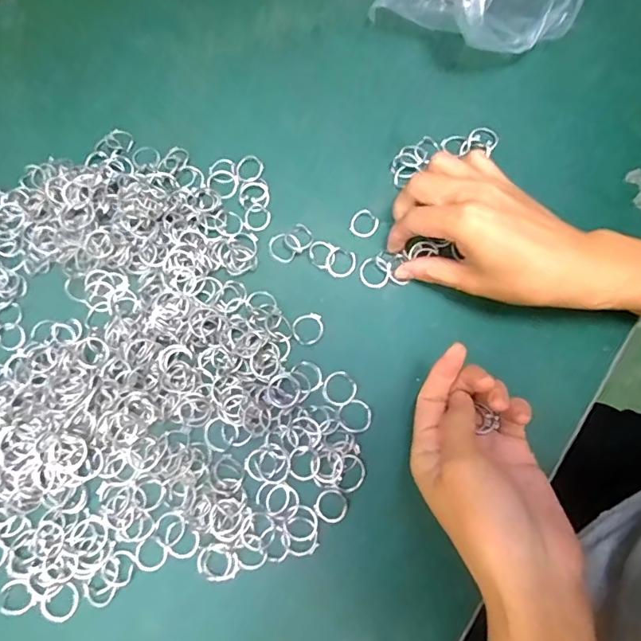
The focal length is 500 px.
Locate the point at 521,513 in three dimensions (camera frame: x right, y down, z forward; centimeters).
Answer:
(9.3, 8.9, 23.3)

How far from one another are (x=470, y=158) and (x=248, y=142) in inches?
6.69

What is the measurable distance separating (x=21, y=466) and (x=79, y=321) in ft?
0.324

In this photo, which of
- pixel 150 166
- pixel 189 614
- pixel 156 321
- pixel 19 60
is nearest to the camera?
pixel 189 614

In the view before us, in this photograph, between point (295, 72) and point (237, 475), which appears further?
point (295, 72)

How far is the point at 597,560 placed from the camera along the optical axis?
34.8cm

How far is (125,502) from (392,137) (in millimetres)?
320

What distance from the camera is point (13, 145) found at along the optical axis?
397 millimetres

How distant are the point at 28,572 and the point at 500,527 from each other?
0.887 feet

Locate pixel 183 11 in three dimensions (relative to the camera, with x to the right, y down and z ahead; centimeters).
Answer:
(-11.8, -26.6, 43.3)

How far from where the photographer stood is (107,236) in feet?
1.128

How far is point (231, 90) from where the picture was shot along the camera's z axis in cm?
41.1

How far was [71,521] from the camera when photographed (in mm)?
301

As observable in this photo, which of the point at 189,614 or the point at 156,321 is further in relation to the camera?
the point at 156,321

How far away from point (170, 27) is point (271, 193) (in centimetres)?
19.1

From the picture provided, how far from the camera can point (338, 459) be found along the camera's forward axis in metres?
0.312

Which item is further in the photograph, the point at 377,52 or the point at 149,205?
the point at 377,52

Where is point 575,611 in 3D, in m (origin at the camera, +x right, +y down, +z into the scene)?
(0.115, 0.131, 0.226)

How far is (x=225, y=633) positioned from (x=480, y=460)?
17.7cm

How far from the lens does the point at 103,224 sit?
34.5 centimetres

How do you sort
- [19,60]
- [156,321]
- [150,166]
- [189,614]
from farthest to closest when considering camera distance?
1. [19,60]
2. [150,166]
3. [156,321]
4. [189,614]

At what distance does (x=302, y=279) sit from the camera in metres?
0.351

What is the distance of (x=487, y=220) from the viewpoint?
287 millimetres
